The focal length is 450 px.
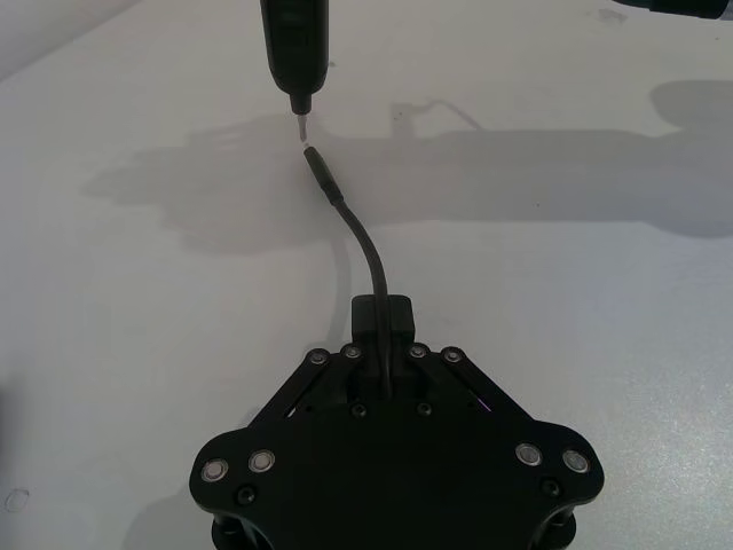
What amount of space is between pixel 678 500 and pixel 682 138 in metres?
0.17

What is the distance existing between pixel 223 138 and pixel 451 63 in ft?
0.45

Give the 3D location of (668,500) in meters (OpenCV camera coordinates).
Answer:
(0.092, 0.071, 0.137)

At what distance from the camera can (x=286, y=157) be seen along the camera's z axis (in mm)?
228

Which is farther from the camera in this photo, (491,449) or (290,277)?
(290,277)

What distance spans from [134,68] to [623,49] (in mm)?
291

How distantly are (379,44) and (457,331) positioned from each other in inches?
7.75

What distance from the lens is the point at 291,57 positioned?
0.463 ft

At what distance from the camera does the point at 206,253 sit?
19.0 cm

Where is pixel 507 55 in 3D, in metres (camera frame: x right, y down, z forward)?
(0.081, -0.124, 0.261)

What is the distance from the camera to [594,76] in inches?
9.66

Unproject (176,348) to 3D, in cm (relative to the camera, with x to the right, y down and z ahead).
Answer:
(-7.0, 2.9, 16.4)

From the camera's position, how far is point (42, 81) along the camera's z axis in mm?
265

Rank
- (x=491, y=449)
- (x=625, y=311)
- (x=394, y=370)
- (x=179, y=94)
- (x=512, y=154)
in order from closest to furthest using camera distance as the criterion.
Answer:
(x=491, y=449) → (x=394, y=370) → (x=625, y=311) → (x=512, y=154) → (x=179, y=94)

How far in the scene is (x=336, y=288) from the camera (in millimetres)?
181

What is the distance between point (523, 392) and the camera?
0.16 m

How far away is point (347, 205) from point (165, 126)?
116mm

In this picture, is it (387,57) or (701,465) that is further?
(387,57)

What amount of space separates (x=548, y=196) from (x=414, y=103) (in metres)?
0.09

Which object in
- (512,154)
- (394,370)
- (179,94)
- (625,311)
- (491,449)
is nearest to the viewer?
(491,449)

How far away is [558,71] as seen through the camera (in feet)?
0.82

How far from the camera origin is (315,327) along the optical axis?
0.17 meters

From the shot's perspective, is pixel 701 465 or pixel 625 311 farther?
pixel 625 311
